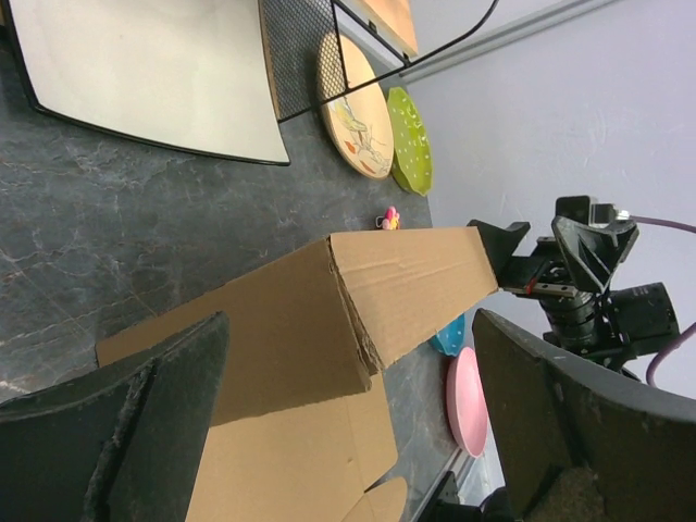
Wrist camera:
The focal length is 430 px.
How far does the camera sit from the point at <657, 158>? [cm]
Approximately 70.2 cm.
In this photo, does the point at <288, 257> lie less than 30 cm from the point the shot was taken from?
Yes.
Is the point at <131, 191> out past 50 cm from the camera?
No.
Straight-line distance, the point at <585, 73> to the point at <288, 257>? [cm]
Approximately 78.2 cm.
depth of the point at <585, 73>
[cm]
Approximately 74.1 cm.
